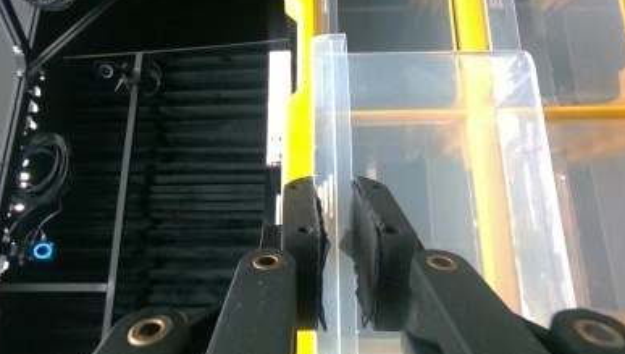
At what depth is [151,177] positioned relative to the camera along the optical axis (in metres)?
2.071

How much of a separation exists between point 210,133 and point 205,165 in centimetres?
20.4

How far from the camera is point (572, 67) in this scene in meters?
0.200

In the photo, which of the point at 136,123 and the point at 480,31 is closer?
the point at 480,31

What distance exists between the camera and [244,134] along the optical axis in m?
2.137

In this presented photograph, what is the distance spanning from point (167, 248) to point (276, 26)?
137.1 cm

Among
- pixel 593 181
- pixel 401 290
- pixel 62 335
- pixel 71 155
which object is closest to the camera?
pixel 401 290

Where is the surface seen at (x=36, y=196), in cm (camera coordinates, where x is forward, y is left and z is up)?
(131.5, 107.2, -7.5)

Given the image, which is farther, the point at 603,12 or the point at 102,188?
the point at 102,188

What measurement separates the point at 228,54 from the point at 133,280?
4.821 ft

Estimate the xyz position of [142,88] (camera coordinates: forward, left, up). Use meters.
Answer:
(2.138, 1.050, 0.549)

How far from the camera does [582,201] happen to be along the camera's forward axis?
18.4 cm

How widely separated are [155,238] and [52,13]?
1.203 m

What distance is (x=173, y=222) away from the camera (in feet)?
6.650

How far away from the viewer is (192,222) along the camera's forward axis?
6.659 feet

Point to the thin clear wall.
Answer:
[331,112]

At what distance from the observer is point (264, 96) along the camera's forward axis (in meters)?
2.153

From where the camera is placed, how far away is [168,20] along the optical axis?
1.385 meters
